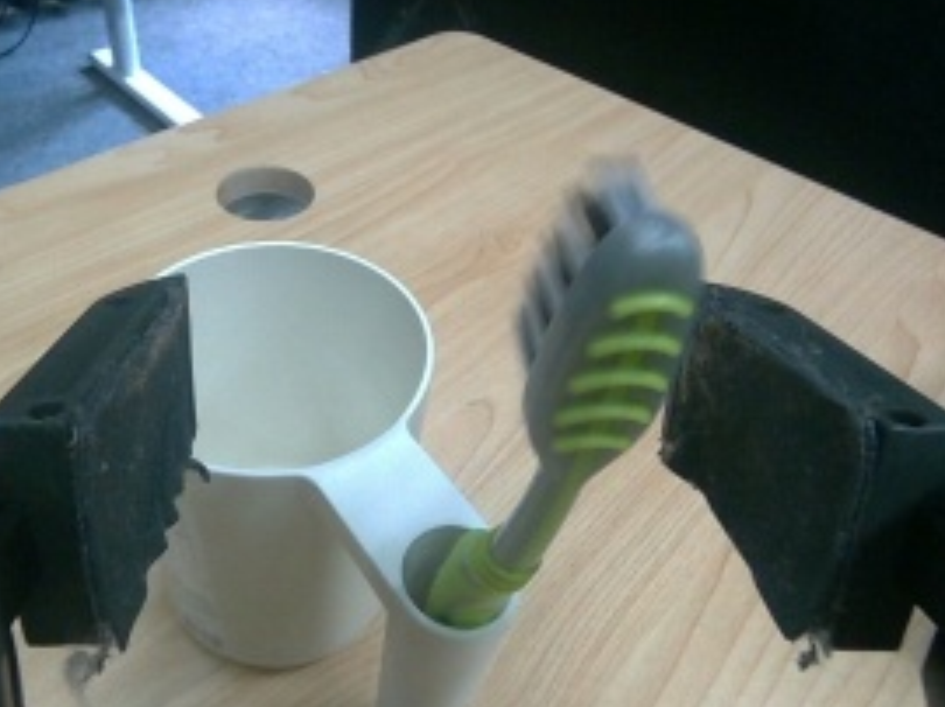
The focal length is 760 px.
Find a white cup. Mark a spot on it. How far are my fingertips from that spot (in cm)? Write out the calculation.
Where the fingertips would meet: pixel (428, 359), depth ≈ 11.4 cm
White cup: pixel (299, 428), depth ≈ 23.0 cm
Forward = object depth - fingertip depth = 23.0 - 11.4 = 11.6 cm
Right of the fingertips ≈ -2.9 cm
Down from the fingertips ≈ 2.9 cm
Straight-line distance = sqrt(forward^2 + right^2 + down^2) = sqrt(11.6^2 + (-2.9)^2 + 2.9^2) = 12.3 cm
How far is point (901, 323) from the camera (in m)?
0.347
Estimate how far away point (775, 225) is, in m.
0.399
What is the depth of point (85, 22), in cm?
205.7
